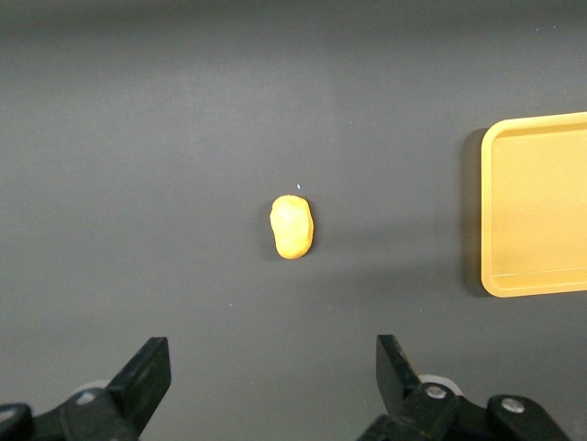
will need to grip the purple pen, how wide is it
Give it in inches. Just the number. can't see any purple pen
